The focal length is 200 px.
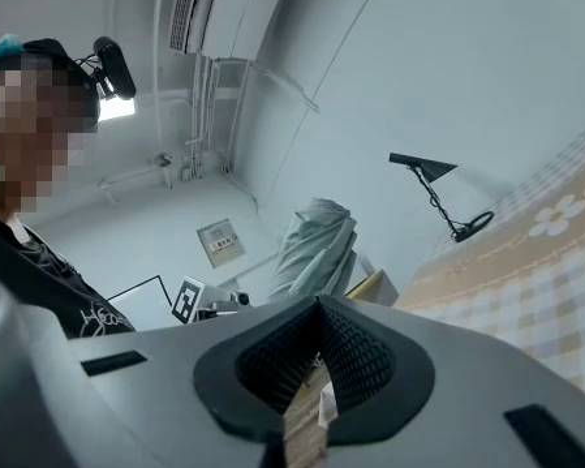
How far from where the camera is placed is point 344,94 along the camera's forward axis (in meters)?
1.139

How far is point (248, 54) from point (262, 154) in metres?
1.130

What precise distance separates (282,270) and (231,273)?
7.904 feet

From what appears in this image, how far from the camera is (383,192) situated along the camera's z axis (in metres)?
1.250

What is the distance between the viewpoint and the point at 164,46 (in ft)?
4.113

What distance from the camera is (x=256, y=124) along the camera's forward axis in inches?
83.90

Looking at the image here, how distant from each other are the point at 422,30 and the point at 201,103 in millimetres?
2170

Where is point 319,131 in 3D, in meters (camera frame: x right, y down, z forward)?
(0.213, -0.845, 1.463)

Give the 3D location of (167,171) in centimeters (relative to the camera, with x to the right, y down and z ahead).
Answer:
(-167.0, -76.1, 233.2)

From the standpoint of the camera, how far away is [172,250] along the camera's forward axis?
2.316 meters

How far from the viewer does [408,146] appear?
97.5 centimetres

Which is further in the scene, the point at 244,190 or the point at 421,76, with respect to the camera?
the point at 244,190

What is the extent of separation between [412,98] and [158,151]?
2856 mm

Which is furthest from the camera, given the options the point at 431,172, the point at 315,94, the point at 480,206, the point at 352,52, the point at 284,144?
the point at 284,144

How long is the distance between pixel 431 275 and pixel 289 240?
0.715 m

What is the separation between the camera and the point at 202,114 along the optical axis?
1944 millimetres

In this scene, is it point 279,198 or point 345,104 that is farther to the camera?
point 279,198

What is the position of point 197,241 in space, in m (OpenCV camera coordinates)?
(-1.216, 0.123, 2.468)

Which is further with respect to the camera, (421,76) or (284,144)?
(284,144)

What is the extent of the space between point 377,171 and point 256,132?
5.359ft

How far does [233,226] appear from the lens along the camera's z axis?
8.932ft

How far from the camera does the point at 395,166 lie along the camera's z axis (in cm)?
109.9

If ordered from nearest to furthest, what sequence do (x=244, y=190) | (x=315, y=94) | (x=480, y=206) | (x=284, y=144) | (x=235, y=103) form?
(x=480, y=206)
(x=315, y=94)
(x=284, y=144)
(x=235, y=103)
(x=244, y=190)
